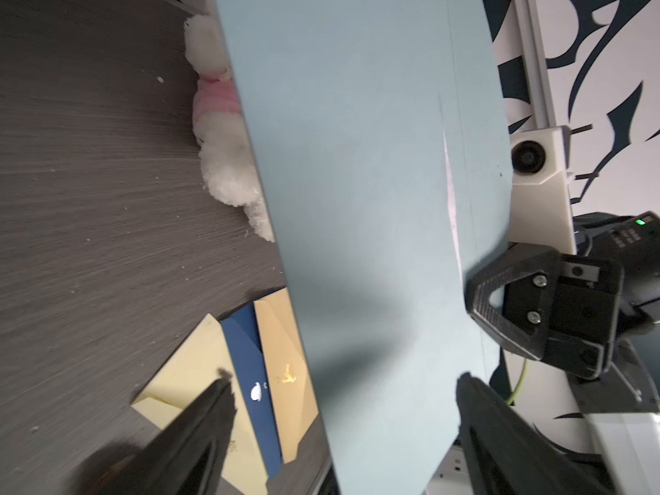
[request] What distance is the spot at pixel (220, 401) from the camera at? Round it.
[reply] approx. 9cm
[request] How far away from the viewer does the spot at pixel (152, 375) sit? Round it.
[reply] approx. 30cm
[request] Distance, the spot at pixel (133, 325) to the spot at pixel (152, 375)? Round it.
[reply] approx. 5cm
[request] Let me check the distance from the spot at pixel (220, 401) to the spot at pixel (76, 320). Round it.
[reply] approx. 25cm
